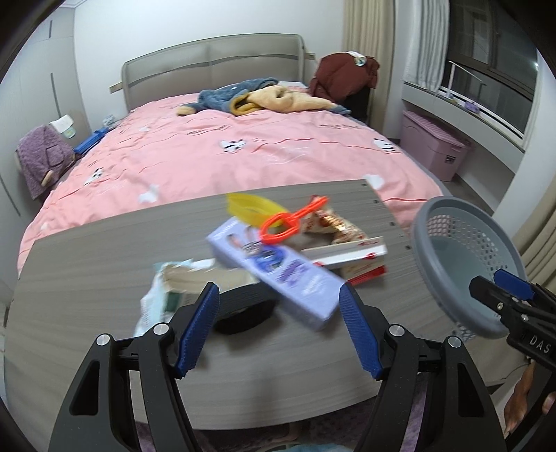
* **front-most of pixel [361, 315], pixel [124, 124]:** pixel [361, 315]
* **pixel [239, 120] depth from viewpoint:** 31.2 inches
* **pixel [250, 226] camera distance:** 9.2 inches
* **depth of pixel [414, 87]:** 53.9 inches
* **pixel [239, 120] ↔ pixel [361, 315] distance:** 35.7 inches
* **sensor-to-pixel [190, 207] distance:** 12.0 inches
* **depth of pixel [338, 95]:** 50.0 inches
